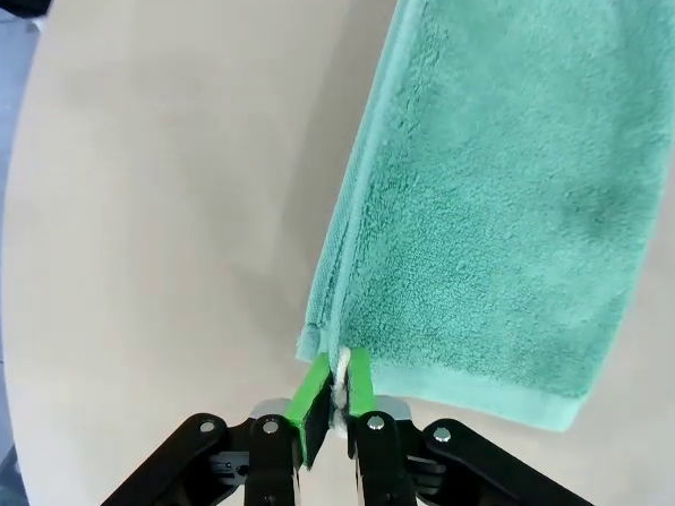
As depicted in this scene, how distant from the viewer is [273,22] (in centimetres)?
16.5

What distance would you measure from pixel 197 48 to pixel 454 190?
0.437ft

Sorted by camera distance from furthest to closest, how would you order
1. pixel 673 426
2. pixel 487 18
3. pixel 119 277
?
pixel 673 426 > pixel 119 277 > pixel 487 18

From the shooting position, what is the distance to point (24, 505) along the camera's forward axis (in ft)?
2.621

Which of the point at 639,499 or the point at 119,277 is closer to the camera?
the point at 119,277

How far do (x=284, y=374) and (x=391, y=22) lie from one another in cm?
17.5

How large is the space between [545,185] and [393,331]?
0.320ft

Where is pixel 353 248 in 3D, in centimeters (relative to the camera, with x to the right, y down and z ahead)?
(0.7, -0.2, 17.2)

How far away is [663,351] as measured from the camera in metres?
0.204

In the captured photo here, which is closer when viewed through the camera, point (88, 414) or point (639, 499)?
point (88, 414)

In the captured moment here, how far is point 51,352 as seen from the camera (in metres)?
0.193

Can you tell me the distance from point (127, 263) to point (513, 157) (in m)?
0.188

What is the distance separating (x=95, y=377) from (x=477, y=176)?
0.223 metres

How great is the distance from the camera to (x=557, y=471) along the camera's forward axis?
8.58 inches

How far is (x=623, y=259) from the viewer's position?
179mm

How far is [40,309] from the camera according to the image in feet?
0.617

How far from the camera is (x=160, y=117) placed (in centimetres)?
17.2

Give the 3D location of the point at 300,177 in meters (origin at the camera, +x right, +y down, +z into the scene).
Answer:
(-0.016, -0.033, 0.179)

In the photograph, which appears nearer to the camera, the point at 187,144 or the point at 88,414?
the point at 187,144

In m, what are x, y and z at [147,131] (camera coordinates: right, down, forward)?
(-0.088, -0.057, 0.173)

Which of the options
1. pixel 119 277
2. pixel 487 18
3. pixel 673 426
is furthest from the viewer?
pixel 673 426

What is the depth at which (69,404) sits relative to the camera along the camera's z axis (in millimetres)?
200

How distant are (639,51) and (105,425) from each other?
14.53 inches
